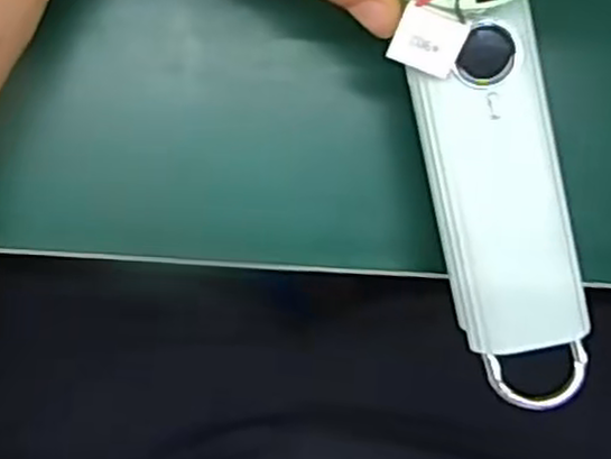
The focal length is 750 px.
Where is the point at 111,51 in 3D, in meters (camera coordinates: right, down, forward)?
(-0.076, -0.070, 0.283)

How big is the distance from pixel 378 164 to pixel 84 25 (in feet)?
0.420

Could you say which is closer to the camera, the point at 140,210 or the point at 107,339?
the point at 140,210

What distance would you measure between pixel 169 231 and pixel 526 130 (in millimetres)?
139

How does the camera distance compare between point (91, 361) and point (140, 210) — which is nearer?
point (140, 210)

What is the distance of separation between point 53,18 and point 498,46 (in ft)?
0.518

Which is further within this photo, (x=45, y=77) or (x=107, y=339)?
(x=107, y=339)

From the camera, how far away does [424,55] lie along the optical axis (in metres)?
0.251

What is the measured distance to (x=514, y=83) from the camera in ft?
0.862

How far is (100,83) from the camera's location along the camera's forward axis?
0.283 metres

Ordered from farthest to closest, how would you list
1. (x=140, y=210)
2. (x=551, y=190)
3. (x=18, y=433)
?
(x=18, y=433) → (x=140, y=210) → (x=551, y=190)

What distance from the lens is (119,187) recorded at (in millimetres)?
297

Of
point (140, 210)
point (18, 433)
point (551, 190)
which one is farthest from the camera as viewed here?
point (18, 433)

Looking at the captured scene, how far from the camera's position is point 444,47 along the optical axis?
9.72 inches

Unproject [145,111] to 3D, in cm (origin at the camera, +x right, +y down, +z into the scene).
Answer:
(-6.4, -4.7, 29.2)

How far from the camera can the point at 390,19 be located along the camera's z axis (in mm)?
251

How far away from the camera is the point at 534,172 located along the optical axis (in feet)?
0.879

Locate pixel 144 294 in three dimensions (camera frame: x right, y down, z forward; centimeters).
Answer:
(-12.7, 5.1, 57.4)

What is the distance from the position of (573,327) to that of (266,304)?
0.350 metres

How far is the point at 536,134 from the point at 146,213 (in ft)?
0.481

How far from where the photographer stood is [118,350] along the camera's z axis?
564 mm

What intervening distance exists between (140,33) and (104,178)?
0.059 m

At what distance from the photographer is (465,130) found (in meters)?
0.265
